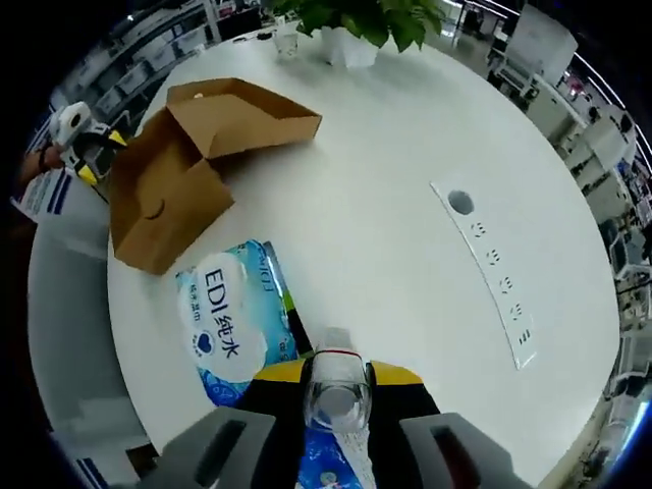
[request] Determine whether the pack at (229, 326) or the spot at (347, 299) is closer to the camera. Use a full sentence.
[reply] The nearer to the camera, of the pack at (229, 326) and the spot at (347, 299), is the pack at (229, 326).
[request] Tell me the distance from the viewpoint to the power strip at (489, 275). Use a full sentence.
[reply] The power strip at (489, 275) appears at a camera distance of 22.8 centimetres.
[request] What distance separates the spot at (405, 290) from the camera? Use a full sentence.
[reply] From the viewpoint of this photo, the spot at (405, 290) is 22.4 centimetres away.
